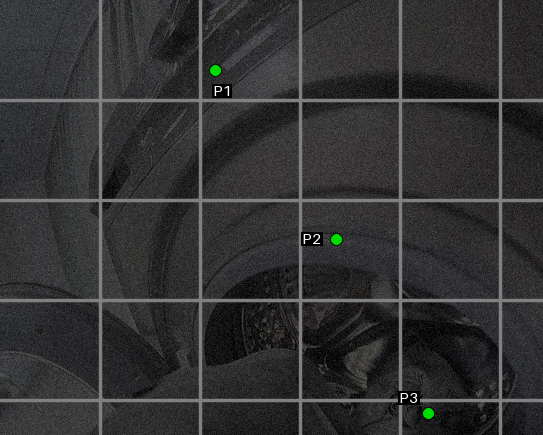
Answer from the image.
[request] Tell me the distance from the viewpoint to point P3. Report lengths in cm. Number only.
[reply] 20.2
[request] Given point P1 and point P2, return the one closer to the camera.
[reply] point P2
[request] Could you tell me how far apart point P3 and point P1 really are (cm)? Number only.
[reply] 42.2
